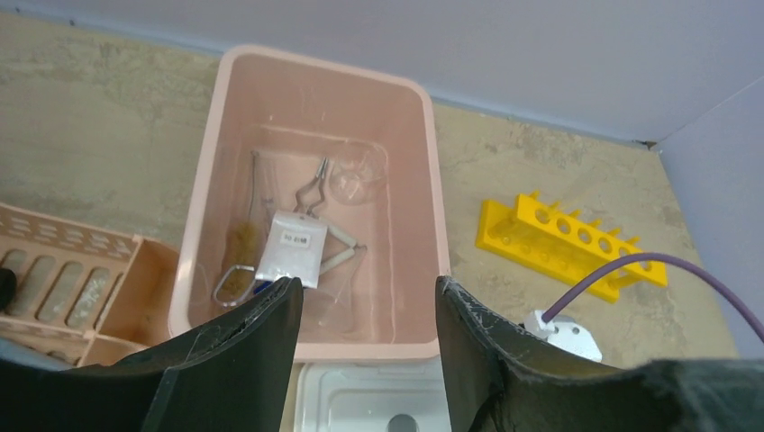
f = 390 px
<question>What is the forward (approach-axis) distance from the jaw tips to the yellow holed tube rack at x=534, y=234 in cm? Tell me briefly.</question>
<answer>23.3 cm forward.</answer>
<question>how far is the hand from the pink tub at x=298, y=103 at the finger tips
(in cm) Tell me briefly.</question>
<answer>Something like 34.1 cm.</answer>
<question>What's the left-right separation from the fingertips to the yellow holed tube rack at x=534, y=234 in cm? Tell me briefly.</question>
<answer>19.3 cm to the right, roughly.</answer>
